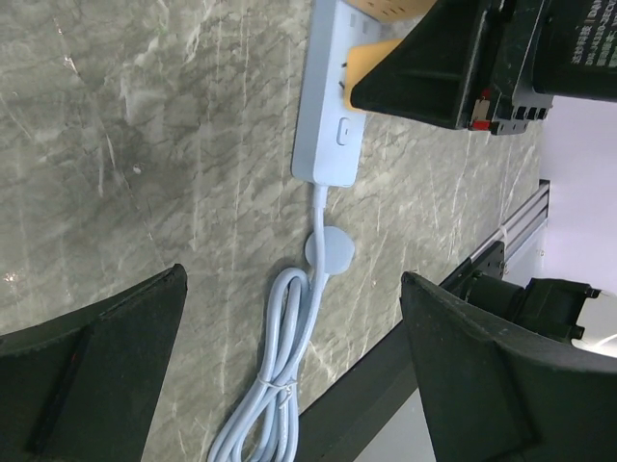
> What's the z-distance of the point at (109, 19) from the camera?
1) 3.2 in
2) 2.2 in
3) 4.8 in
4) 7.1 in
4
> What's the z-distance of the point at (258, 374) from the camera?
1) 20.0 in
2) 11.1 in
2
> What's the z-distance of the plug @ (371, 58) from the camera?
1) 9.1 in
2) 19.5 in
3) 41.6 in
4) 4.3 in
1
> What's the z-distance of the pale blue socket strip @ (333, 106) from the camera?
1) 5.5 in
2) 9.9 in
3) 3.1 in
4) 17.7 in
2
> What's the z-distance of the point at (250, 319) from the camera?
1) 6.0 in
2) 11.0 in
2
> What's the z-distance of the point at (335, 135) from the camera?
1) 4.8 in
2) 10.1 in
2
